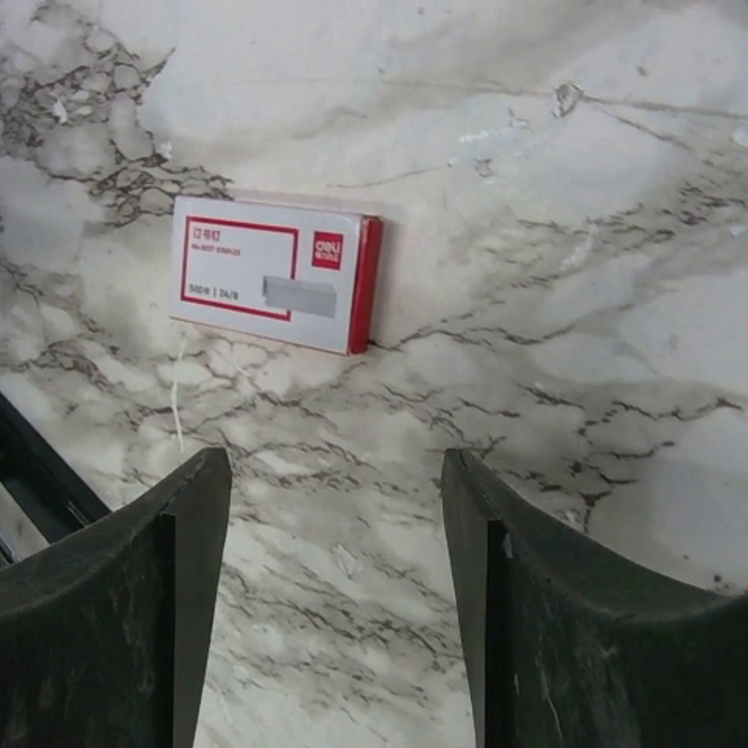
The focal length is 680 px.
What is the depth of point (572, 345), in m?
0.171
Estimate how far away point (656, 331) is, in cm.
16.1
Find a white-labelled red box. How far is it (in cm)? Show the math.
Location: (273, 264)
Edge pixels: (265, 335), (279, 207)
Apparent size = sqrt((279 - 265)^2 + (335 - 207)^2) = 129 px
Real size: about 3.8 cm
Depth = focal length * real size / apparent size = 680 * 3.8 / 129 = 20.0 cm
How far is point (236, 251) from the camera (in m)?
0.205
